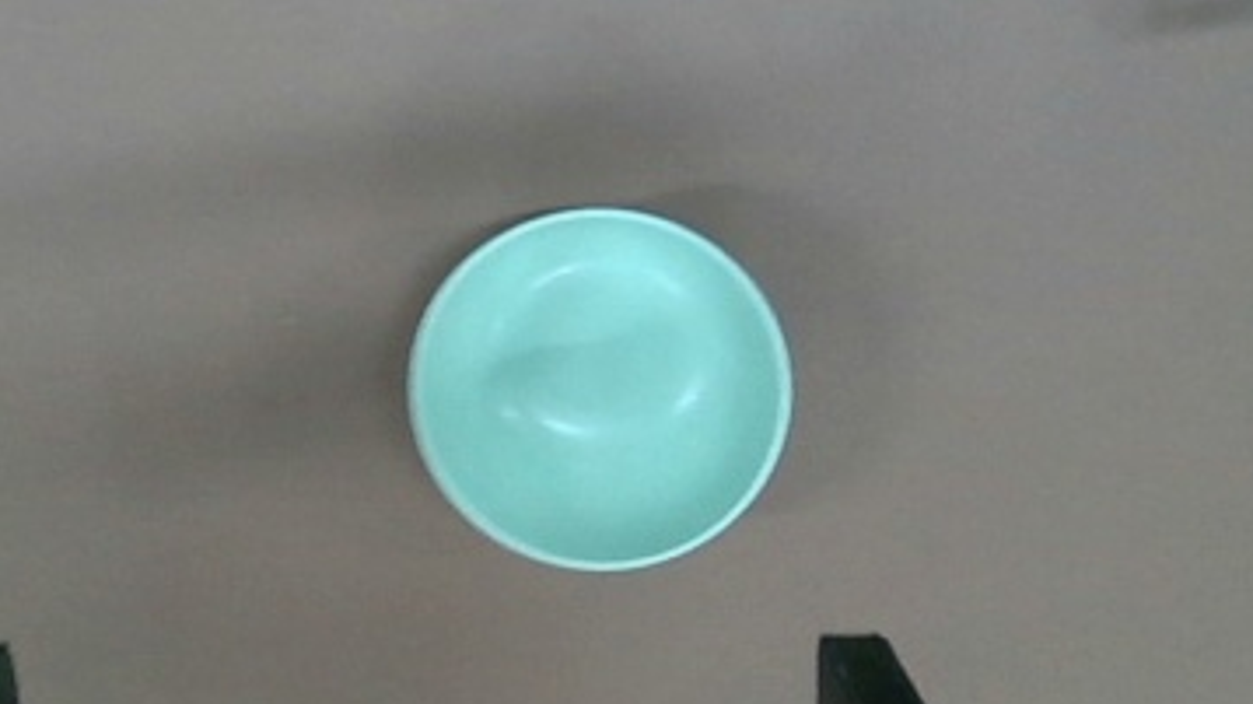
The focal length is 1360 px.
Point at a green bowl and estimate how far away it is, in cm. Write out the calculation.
Position in the image: (596, 373)
Endpoints: (411, 390), (789, 390)
Span in the image = 789 - 411 = 378 px
Actual span ≈ 13.7 cm
Depth = focal length × actual span / span in the image = 1360 × 13.7 / 378 = 49.3 cm
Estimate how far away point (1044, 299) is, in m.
0.51
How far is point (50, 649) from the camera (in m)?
0.58
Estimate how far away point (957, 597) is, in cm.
53.8
